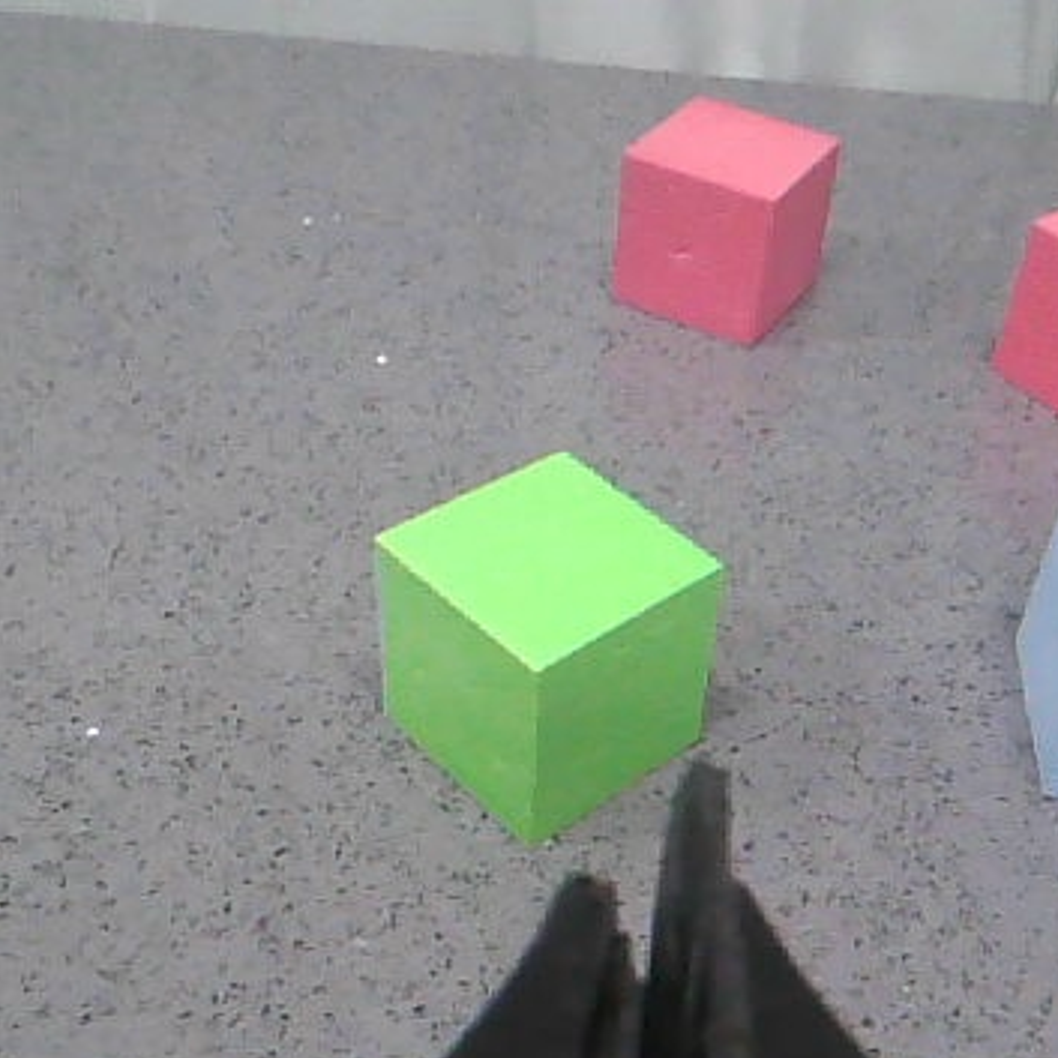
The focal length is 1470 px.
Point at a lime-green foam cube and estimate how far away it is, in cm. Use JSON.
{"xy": [552, 612], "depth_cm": 33.3}
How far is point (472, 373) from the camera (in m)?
0.512
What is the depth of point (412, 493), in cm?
46.0
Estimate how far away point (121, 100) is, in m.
0.644
